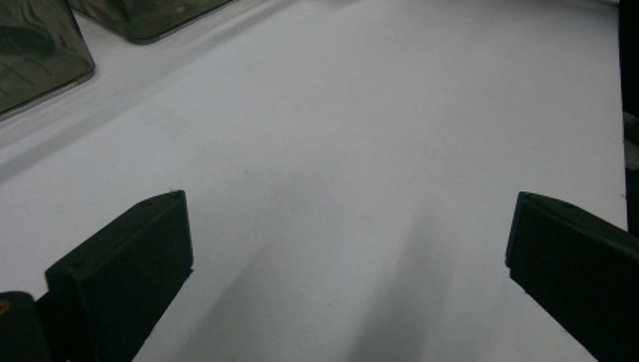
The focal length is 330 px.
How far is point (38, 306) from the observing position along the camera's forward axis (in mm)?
53

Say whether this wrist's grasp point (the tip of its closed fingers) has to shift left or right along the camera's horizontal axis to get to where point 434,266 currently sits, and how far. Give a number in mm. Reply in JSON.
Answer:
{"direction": "right", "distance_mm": 37}

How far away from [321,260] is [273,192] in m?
0.036

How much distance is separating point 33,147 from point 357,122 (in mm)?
148

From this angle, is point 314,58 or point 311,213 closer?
point 311,213

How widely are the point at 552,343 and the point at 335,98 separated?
0.146 meters

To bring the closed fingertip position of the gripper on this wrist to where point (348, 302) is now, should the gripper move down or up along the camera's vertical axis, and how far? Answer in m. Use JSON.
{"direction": "down", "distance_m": 0.036}

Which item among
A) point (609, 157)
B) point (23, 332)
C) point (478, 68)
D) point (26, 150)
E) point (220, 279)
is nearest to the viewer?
point (23, 332)

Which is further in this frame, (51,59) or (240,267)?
(51,59)

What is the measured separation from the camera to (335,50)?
0.215 meters

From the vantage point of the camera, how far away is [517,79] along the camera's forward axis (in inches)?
8.94

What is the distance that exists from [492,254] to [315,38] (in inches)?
6.67

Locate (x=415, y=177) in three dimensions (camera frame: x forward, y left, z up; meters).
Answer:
(0.158, -0.046, 0.002)

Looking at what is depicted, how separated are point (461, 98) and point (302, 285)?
0.508 feet

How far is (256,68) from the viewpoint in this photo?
0.192m

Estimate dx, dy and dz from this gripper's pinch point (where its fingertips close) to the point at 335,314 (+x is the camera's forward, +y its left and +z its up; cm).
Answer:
(0.1, 0.4, -3.9)

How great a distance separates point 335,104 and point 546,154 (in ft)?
0.401

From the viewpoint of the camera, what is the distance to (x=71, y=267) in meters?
0.054

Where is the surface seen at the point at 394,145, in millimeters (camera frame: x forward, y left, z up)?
(169, -39, 18)

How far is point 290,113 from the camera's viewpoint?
17.2 cm

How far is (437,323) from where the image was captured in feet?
0.386

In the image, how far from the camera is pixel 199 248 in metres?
0.122

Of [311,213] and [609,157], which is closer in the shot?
[311,213]

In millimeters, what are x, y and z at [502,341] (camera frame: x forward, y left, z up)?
(117, -66, -58)

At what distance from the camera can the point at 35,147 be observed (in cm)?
13.8

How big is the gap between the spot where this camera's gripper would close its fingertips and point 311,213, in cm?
2.8

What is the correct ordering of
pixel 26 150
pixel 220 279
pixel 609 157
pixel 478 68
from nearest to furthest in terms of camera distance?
pixel 220 279 → pixel 26 150 → pixel 609 157 → pixel 478 68
